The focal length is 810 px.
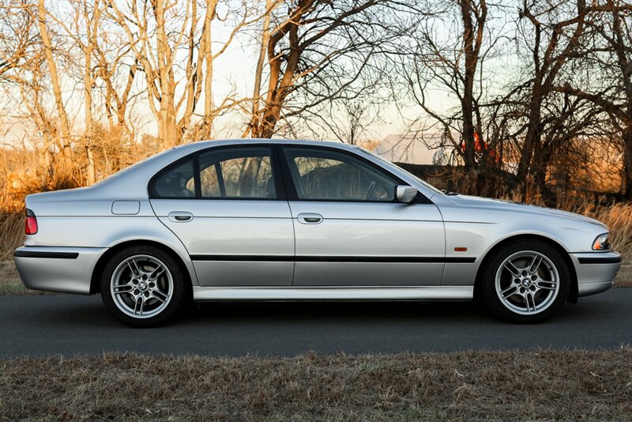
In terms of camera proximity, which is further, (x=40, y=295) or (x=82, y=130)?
(x=82, y=130)

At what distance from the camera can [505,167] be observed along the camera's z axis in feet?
55.5

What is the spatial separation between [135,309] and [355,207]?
199 cm

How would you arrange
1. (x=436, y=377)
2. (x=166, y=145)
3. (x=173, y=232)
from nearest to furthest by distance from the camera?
(x=436, y=377) < (x=173, y=232) < (x=166, y=145)

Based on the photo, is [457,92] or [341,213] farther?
[457,92]

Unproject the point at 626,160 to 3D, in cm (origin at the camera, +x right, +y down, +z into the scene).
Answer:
(607, -98, 1590)

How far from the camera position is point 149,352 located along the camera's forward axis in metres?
5.69

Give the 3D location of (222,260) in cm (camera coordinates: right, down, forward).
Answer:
(-76, 40, 657)

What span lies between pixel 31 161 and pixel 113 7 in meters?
3.30

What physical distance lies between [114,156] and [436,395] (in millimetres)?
12064

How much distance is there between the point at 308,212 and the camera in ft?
21.7

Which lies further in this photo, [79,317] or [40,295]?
[40,295]

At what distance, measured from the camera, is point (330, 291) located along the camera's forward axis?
21.9ft

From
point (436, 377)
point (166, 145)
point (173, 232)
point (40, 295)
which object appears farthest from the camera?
point (166, 145)

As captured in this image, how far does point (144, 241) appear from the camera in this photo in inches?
260

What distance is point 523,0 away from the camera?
668 inches

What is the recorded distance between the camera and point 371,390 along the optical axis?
4.42 metres

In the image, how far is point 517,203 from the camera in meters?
7.18

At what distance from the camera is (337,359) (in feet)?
17.1

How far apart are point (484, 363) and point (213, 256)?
2.47m

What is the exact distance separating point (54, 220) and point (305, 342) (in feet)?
7.51

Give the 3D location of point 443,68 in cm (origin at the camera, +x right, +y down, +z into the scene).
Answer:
(268, -299, 1708)

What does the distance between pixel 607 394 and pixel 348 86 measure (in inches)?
534
